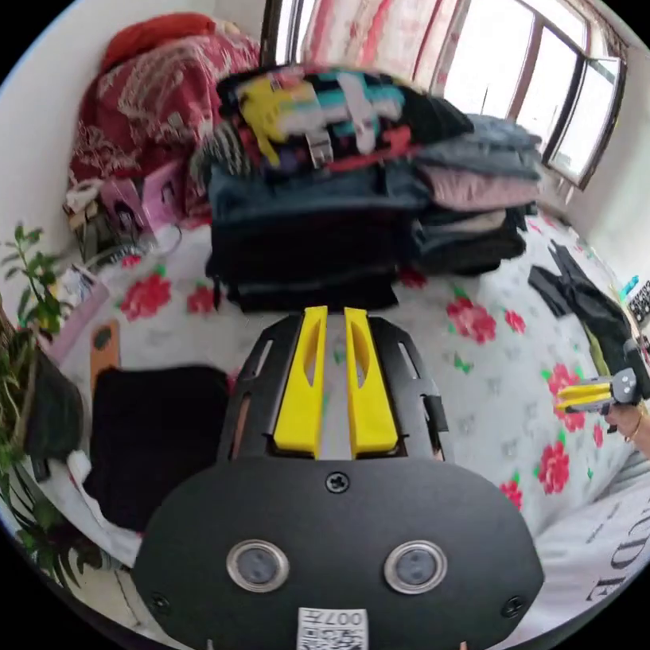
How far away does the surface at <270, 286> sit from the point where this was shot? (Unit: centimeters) about 37.9 cm
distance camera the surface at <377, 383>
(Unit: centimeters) about 8.0 cm
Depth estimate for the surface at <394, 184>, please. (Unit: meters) about 0.283 m
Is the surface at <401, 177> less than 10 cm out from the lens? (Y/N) N
